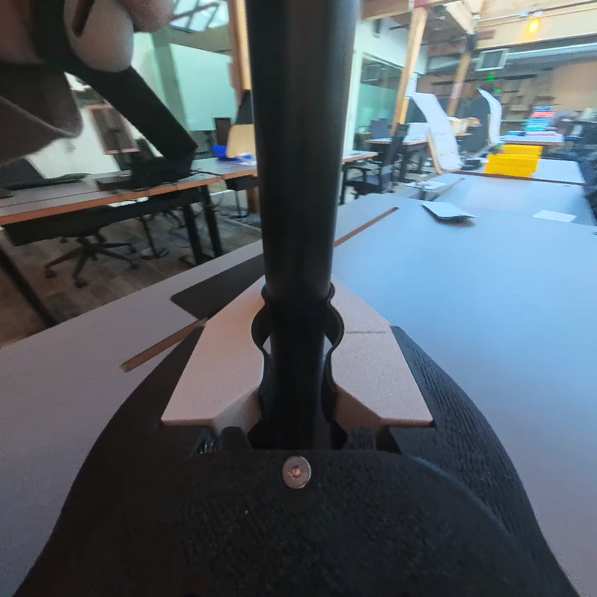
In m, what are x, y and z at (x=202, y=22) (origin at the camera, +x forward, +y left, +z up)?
(3.366, 1.285, 3.708)

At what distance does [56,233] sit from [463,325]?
5.333 feet

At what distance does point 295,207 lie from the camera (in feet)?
0.257

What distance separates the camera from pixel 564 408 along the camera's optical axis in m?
0.273

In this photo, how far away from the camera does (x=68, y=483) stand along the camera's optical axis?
0.714ft

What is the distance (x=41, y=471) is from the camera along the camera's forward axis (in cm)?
22.5

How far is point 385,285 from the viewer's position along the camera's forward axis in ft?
1.558

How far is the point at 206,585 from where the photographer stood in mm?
38

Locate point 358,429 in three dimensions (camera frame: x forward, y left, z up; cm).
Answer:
(6.1, -1.5, -3.2)

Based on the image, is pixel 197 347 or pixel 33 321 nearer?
pixel 197 347

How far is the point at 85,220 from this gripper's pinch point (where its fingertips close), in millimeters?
1536

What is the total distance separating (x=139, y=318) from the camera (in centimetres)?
40.1

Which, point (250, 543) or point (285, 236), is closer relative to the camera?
point (250, 543)

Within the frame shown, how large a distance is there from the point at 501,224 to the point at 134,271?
244.3 centimetres

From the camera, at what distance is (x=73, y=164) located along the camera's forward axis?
3281 mm

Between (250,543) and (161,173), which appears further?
(161,173)

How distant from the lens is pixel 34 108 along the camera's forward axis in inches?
5.74

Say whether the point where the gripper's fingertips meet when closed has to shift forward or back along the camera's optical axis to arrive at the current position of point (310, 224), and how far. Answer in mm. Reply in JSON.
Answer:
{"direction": "back", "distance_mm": 71}

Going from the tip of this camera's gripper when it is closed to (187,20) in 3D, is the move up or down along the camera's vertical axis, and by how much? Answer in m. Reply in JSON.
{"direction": "up", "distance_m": 3.588}

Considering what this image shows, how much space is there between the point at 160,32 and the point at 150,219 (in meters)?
2.400

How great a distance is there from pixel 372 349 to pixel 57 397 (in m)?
0.374

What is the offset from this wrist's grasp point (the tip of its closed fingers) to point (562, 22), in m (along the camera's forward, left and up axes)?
(4.360, -4.765, 4.953)

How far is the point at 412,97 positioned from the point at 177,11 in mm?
3771

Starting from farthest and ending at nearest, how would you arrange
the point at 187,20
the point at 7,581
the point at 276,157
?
the point at 187,20 → the point at 7,581 → the point at 276,157

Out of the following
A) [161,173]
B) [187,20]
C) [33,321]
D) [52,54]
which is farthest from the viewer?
[187,20]

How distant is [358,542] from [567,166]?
3.078 m

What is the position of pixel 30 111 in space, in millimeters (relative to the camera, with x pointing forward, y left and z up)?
(152, 163, 114)
